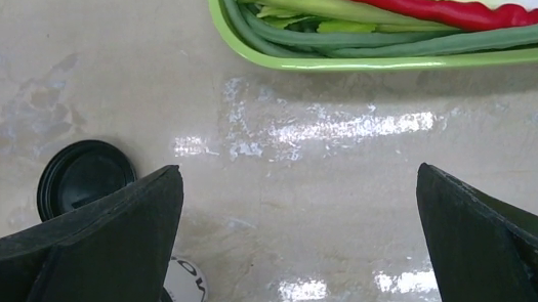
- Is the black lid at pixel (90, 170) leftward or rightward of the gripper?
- left
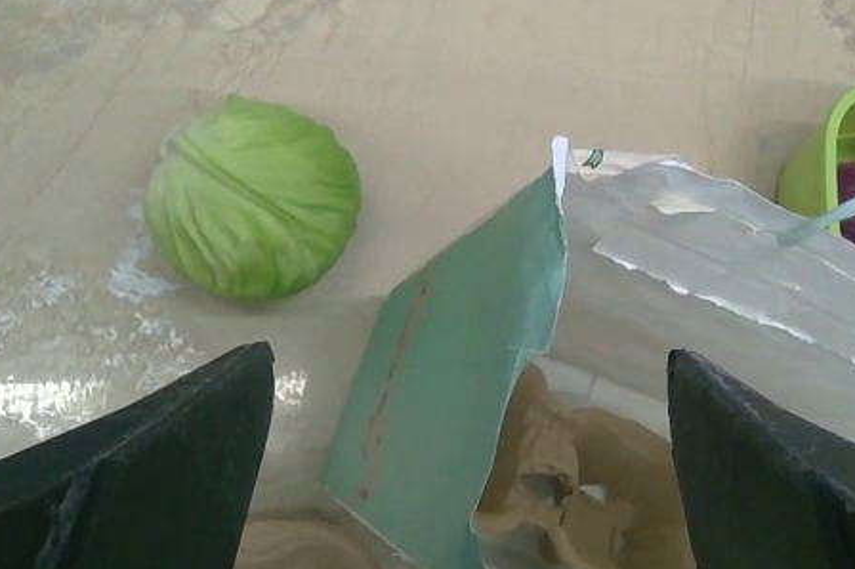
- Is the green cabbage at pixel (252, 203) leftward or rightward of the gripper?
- left
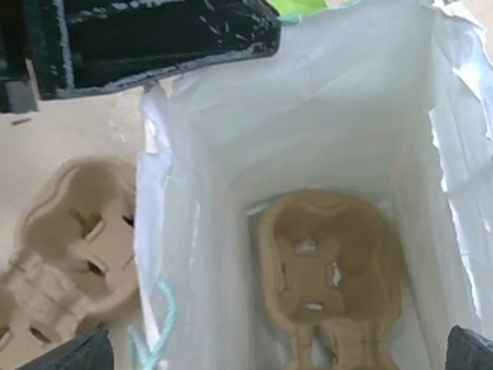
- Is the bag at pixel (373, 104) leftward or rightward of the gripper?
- right
